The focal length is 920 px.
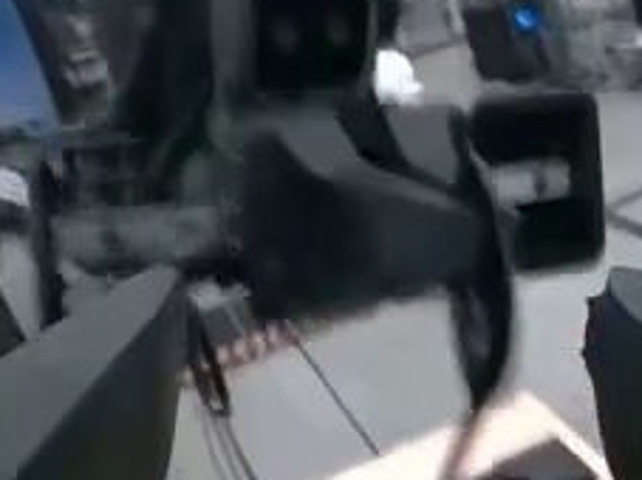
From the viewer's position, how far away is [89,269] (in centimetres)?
24.8

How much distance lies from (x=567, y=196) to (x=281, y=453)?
2168 millimetres

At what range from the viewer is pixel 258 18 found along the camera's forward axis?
0.279 meters

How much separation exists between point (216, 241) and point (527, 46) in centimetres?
467.5

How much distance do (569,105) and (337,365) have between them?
2507 millimetres

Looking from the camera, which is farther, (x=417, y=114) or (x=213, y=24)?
(x=213, y=24)

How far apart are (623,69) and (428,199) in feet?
14.633

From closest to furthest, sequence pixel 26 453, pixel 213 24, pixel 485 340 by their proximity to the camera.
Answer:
pixel 26 453, pixel 485 340, pixel 213 24

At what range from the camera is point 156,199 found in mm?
259

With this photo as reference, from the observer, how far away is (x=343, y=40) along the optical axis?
285mm

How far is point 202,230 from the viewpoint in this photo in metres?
0.256

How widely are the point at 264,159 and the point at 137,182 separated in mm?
39

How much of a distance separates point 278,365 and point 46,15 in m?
2.026

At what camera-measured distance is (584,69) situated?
4.594 metres

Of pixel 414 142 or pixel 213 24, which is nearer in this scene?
pixel 414 142

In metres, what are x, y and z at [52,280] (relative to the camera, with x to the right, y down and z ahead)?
(-0.073, 0.011, 0.249)

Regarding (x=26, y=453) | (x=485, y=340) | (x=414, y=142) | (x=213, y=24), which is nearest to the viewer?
(x=26, y=453)

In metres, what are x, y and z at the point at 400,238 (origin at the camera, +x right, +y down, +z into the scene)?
(0.020, -0.001, 0.232)

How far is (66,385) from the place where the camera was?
75mm

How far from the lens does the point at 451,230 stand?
0.722 feet

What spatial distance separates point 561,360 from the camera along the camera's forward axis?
8.140 ft

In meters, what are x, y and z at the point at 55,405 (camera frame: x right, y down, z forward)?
(-0.020, 0.013, 0.071)

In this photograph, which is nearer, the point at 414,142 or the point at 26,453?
the point at 26,453
